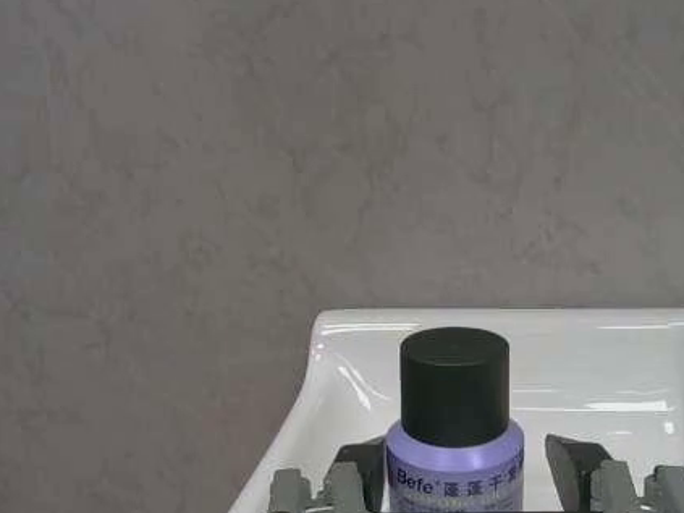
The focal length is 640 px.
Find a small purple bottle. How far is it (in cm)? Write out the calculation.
Pixel: (455, 447)
Endpoints: (401, 419), (511, 419)
Apparent size = 511 - 401 = 110 px
Actual size ≈ 3.4 cm
Depth = focal length * actual size / apparent size = 640 * 3.4 / 110 = 19.8 cm
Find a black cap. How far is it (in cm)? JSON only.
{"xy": [455, 368], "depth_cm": 18.2}
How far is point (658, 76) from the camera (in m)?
0.34
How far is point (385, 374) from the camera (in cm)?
36.9
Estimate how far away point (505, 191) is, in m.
0.37
